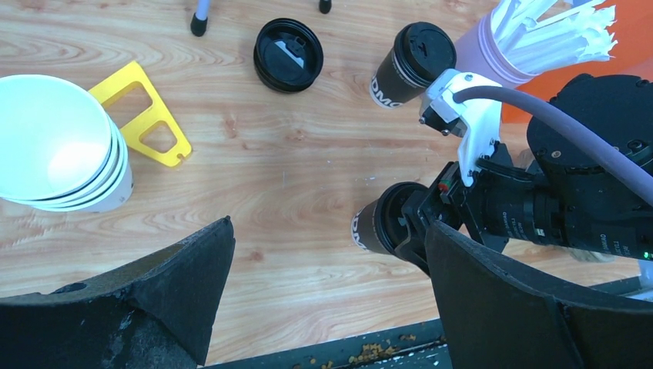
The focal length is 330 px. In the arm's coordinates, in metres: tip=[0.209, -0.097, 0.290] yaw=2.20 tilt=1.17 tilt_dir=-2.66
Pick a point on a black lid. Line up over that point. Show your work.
Black lid: at (289, 57)
Going straight down, the gripper lands at: (252, 255)
Gap right in the image ≈ 0.025 m
Gap up in the image ≈ 0.262 m
Image right, in the arm's axes = (cos(yaw), sin(yaw)) = (cos(2.20), sin(2.20)) = (-0.589, 0.808)
Image up, in the arm's axes = (-sin(yaw), cos(yaw)) = (-0.808, -0.589)
Move = gap right × image right + gap up × image up = 0.025 × (-0.589, 0.808) + 0.262 × (-0.808, -0.589) = (-0.226, -0.134) m
Goal = tip + move = (0.209, -0.097) + (-0.226, -0.134) = (-0.017, -0.231) m
Distance to move = √((-0.226)² + (-0.134)²) = 0.263 m
Lined up before moving (within 0.02 m)? 0.263 ≥ 0.02, so no
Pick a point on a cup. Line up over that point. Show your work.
Cup: at (420, 57)
Going straight down, the gripper lands at: (252, 255)
Gap right in the image ≈ 0.173 m
Gap up in the image ≈ 0.240 m
Image right, in the arm's axes = (cos(yaw), sin(yaw)) = (cos(2.20), sin(2.20)) = (-0.589, 0.808)
Image up, in the arm's axes = (-sin(yaw), cos(yaw)) = (-0.808, -0.589)
Move = gap right × image right + gap up × image up = 0.173 × (-0.589, 0.808) + 0.240 × (-0.808, -0.589) = (-0.296, -0.002) m
Goal = tip + move = (0.209, -0.097) + (-0.296, -0.002) = (-0.087, -0.099) m
Distance to move = √((-0.296)² + (-0.002)²) = 0.296 m
Lined up before moving (within 0.02 m)? 0.296 ≥ 0.02, so no
